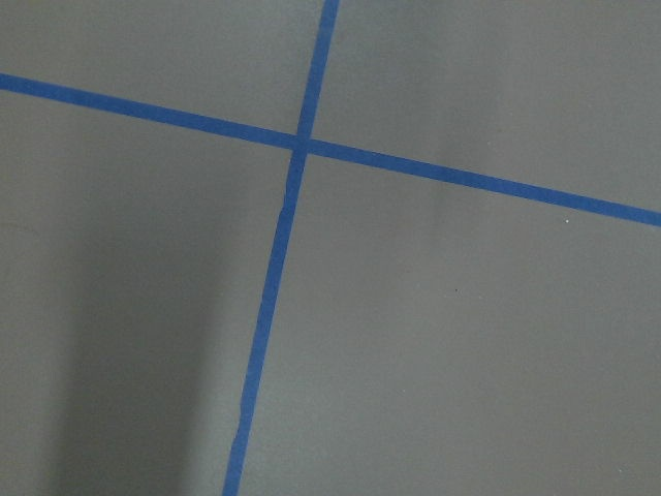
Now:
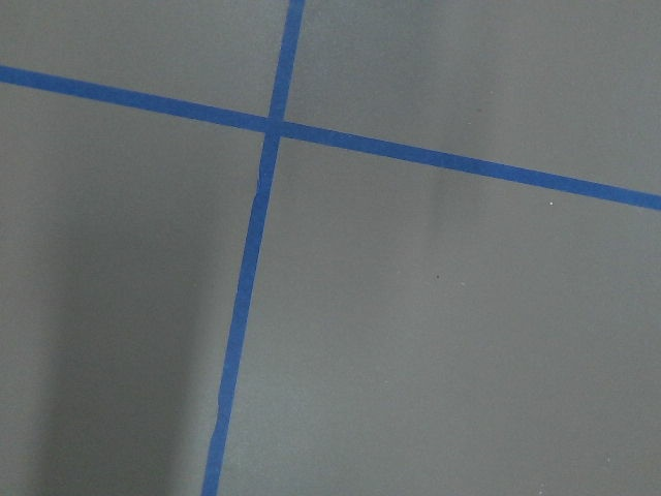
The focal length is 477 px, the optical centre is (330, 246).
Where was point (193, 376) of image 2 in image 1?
[217, 382]
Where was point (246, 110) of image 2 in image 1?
[275, 127]
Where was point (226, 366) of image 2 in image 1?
[249, 373]
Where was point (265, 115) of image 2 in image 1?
[294, 132]
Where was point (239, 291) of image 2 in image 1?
[263, 301]
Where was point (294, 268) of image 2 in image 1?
[317, 279]
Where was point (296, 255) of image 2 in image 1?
[319, 267]
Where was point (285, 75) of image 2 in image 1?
[313, 95]
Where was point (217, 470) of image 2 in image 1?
[237, 474]
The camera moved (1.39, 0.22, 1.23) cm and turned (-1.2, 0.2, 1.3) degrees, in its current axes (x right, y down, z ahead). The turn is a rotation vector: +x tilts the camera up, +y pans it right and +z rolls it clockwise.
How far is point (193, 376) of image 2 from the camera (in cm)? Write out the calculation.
In image 1: (217, 382)
Lens distortion: small
Without the rotation = (217, 382) rotated by (1.2, -0.2, -1.3) degrees = (219, 374)
Shift in x = 219 − 193 = 26 px
Pixels from centre = 219 − 330 = -111 px
Depth = (focal length × move right − pixels from centre × move ahead) / shift = (477 × 1.39 − (-111) × 1.23) / 26 = (663.03 − (-136.53)) / 26 = 799.56 / 26 = 30.8 cm
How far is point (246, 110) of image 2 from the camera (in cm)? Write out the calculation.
In image 1: (275, 127)
Lens distortion: small
Without the rotation = (275, 127) rotated by (1.2, -0.2, -1.3) degrees = (270, 118)
Shift in x = 270 − 246 = 24 px
Pixels from centre = 270 − 330 = -60 px
Depth = (focal length × move right − pixels from centre × move ahead) / shift = (477 × 1.39 − (-60) × 1.23) / 24 = (663.03 − (-73.8)) / 24 = 736.83 / 24 = 30.7 cm
